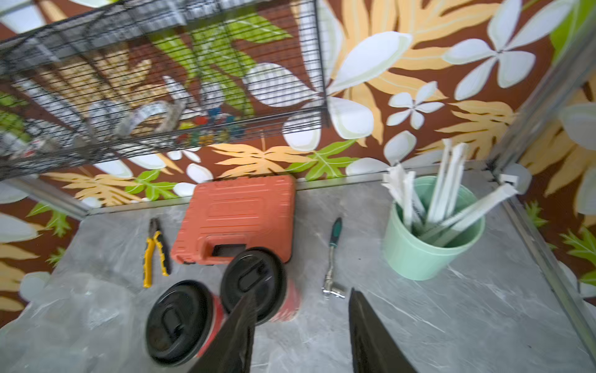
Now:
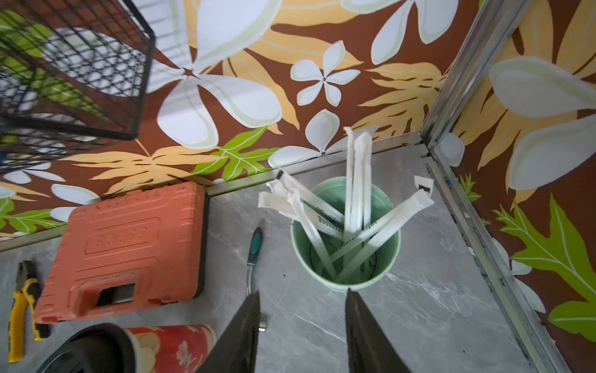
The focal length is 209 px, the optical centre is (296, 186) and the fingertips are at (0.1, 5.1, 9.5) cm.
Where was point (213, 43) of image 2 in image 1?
[346, 76]
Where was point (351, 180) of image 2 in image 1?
[443, 177]
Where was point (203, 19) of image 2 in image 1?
[346, 62]
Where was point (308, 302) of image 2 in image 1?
[380, 283]
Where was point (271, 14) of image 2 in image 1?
[391, 61]
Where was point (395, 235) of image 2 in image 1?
[477, 223]
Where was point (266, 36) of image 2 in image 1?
[382, 75]
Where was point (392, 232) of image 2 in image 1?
[475, 219]
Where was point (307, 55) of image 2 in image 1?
[406, 89]
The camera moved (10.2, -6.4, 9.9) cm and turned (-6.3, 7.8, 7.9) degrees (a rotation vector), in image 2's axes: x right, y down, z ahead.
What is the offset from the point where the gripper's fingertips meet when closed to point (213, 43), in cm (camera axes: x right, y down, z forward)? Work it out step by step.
In image 1: (346, 76)
Lens distortion: small
Corrected for the turn = (346, 76) rotated by (6.3, -7.8, -7.9) degrees = (301, 43)
Disparity in x = 301 - 213 = 88 px
Pixels from centre = 301 - 296 = 5 px
Depth = (focal length * move right - pixels from centre * move ahead) / disparity = (209 * 10.2 - 5 * 9.9) / 88 = (2131.8 - 49.5) / 88 = 2082.3 / 88 = 23.7 cm
Right of the camera: about -9.4 cm
Down from the camera: about -15.2 cm
From the fingertips = (right, down, depth) - fingertips = (-9.4, -15.2, 23.7) - (0.1, 5.1, 9.5) = (-9.5, -20.3, 14.2) cm
Would closing now pinch that exact spot? no
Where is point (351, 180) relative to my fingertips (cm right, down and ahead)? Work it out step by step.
In image 1: (443, 177)
Lens distortion: small
Corrected for the turn = (443, 177) rotated by (6.3, -7.8, -7.9) degrees = (402, 138)
Disparity in x = 402 - 351 = 51 px
Pixels from centre = 402 - 296 = 106 px
Depth = (focal length * move right - pixels from centre * move ahead) / disparity = (209 * 10.2 - 106 * 9.9) / 51 = (2131.8 - 1049.4) / 51 = 1082.4 / 51 = 21.2 cm
Right of the camera = (x - centre x) * depth / focal length = (351 - 296) * 21.2 / 209 = 5.6 cm
Down from the camera = (y - centre y) * depth / focal length = (180 - 186) * 21.2 / 209 = -0.6 cm
From the fingertips = (right, down, depth) - fingertips = (5.6, -0.6, 21.2) - (0.1, 5.1, 9.5) = (5.5, -5.7, 11.7) cm
Would closing now pinch that exact spot? no
